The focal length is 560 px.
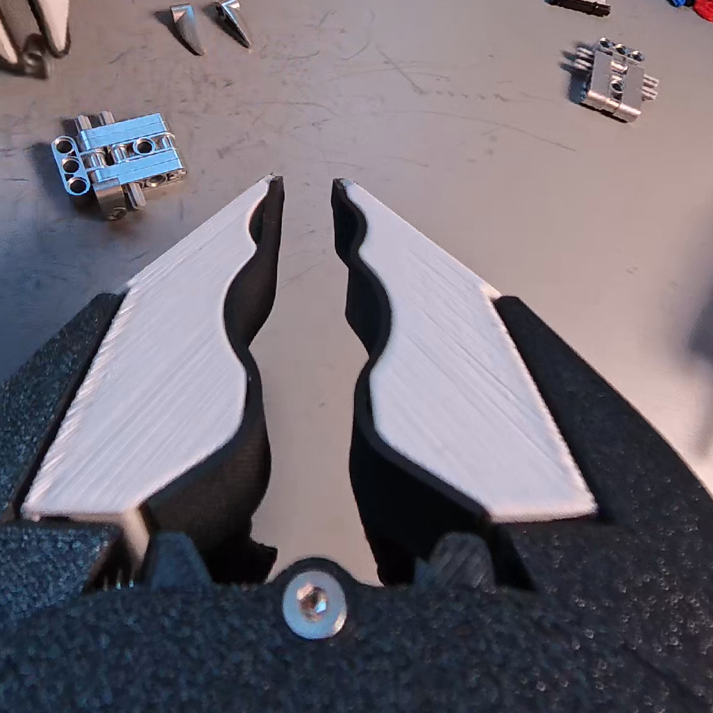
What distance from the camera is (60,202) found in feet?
0.554

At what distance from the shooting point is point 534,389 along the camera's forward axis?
8.3cm

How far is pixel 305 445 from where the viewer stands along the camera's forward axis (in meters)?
0.172

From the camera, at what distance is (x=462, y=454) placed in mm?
75

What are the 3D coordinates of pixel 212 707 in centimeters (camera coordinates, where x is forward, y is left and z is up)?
(5.1, 1.2, -2.7)

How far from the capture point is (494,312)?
0.095 metres

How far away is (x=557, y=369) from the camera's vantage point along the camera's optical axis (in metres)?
0.087

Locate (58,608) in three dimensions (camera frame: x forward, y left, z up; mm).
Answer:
(55, 28, -22)

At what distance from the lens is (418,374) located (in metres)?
0.085

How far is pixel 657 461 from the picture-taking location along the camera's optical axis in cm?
7.6

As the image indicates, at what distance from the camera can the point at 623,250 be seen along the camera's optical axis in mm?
221
